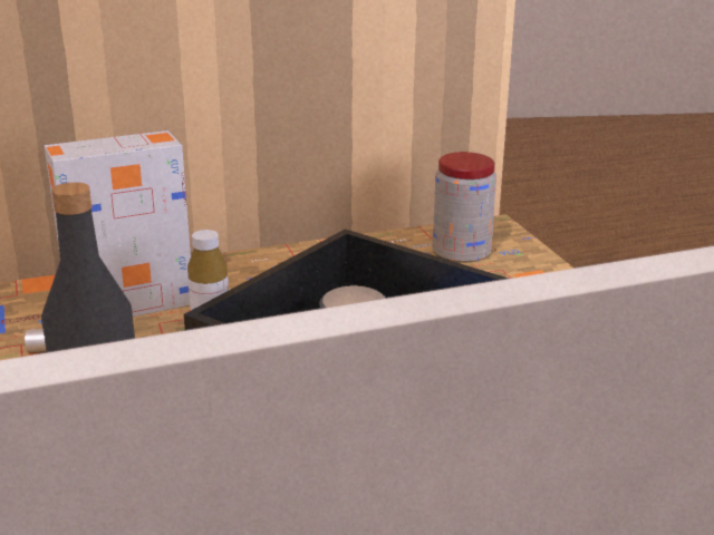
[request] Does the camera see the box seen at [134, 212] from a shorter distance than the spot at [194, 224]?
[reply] yes
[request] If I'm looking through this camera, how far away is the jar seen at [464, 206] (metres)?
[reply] 1.33
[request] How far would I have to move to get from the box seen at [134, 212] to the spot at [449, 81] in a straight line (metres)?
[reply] 0.55
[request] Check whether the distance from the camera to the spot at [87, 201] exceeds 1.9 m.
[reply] no
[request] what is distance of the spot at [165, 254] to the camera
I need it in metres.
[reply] 1.21
